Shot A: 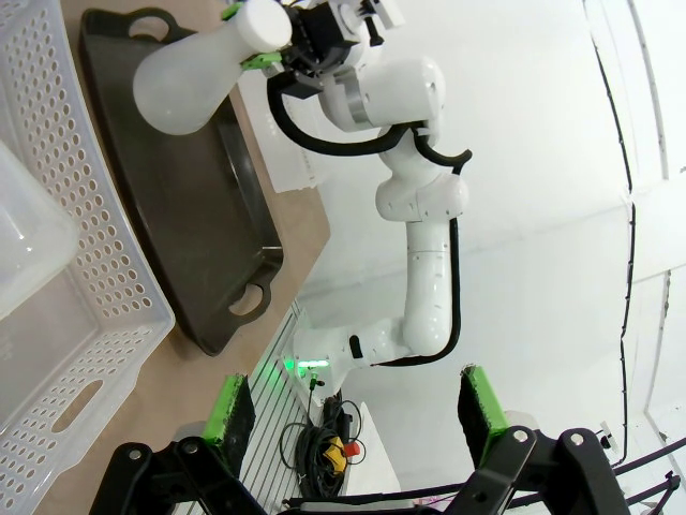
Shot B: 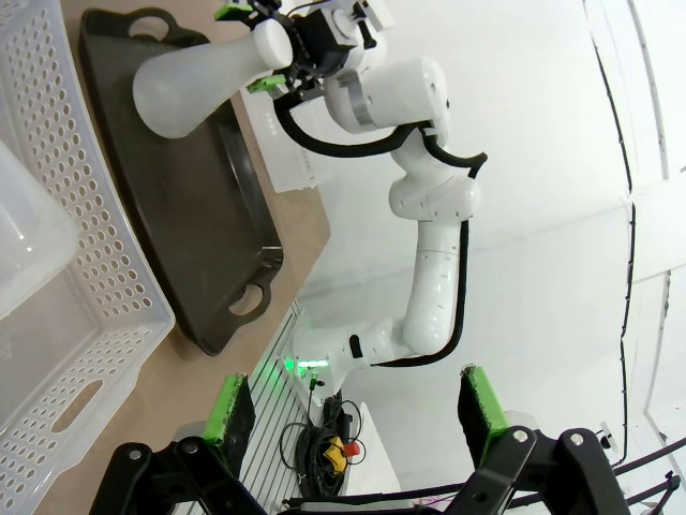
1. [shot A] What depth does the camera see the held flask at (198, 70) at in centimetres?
34.0 centimeters.
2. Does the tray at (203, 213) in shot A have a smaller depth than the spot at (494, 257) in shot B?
Yes.
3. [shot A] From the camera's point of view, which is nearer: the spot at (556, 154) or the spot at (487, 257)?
The spot at (556, 154).
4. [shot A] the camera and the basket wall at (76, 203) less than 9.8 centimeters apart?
No.
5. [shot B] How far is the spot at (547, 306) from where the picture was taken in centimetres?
172.5 centimeters.
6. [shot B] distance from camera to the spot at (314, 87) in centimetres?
42.2 centimeters.
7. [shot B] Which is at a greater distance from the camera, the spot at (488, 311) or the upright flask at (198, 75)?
The spot at (488, 311).
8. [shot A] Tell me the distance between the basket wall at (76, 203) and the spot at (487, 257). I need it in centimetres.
168.6 centimeters.
